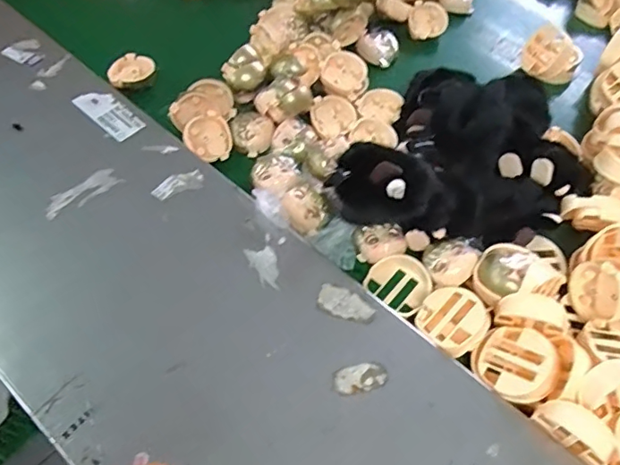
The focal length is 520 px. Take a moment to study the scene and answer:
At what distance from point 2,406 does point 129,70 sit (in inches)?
18.33

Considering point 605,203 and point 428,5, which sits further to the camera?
point 428,5

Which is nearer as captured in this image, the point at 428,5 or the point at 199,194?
the point at 199,194

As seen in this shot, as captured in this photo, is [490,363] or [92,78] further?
[92,78]

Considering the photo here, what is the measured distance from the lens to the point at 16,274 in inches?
17.23

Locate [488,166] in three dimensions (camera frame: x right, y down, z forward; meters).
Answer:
(0.171, -0.063, 0.491)

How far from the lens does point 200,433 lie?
0.37 metres

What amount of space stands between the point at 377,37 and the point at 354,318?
361 mm

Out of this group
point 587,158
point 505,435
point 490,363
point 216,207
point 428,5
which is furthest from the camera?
point 428,5

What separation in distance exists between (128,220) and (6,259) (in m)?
0.10

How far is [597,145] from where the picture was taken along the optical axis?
1.655 ft

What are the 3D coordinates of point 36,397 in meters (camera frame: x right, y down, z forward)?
(-0.197, 0.119, 0.377)

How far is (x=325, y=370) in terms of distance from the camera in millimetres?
395

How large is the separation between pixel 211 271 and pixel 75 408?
14.0 centimetres

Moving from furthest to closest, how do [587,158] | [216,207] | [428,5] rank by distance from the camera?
[428,5]
[587,158]
[216,207]

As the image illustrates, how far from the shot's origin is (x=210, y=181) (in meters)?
0.48

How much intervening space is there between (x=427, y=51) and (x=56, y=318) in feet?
1.67

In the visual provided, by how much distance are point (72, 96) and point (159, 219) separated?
0.18 metres

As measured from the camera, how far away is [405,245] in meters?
0.47

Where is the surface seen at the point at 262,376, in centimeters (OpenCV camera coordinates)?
(-3.6, 10.9, 39.1)

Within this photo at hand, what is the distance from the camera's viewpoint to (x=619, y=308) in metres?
0.39

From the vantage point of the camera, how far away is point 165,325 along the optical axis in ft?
1.35

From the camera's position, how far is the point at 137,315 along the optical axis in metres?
0.41
